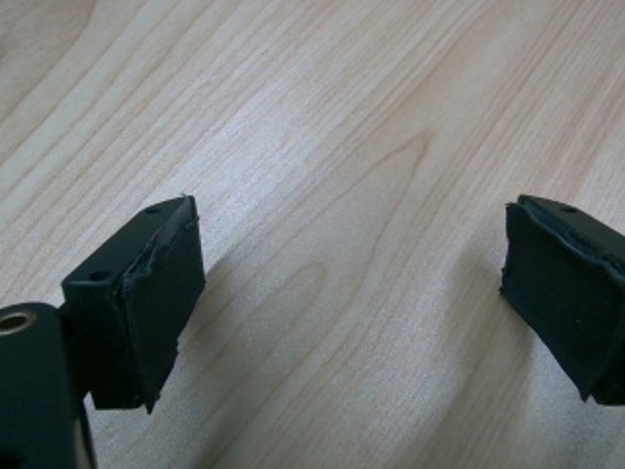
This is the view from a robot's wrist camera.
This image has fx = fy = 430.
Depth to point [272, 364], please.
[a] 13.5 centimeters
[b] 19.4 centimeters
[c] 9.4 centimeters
[c] 9.4 centimeters
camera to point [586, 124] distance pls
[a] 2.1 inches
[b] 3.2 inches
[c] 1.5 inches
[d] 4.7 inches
[d] 4.7 inches
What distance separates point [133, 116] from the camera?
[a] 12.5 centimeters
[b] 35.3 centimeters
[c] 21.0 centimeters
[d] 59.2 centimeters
[a] 12.5 centimeters
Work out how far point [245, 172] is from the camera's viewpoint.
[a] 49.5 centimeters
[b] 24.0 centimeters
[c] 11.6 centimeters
[c] 11.6 centimeters
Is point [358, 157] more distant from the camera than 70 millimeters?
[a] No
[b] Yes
[b] Yes
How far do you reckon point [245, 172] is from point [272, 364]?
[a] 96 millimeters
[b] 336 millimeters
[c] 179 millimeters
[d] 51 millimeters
[d] 51 millimeters
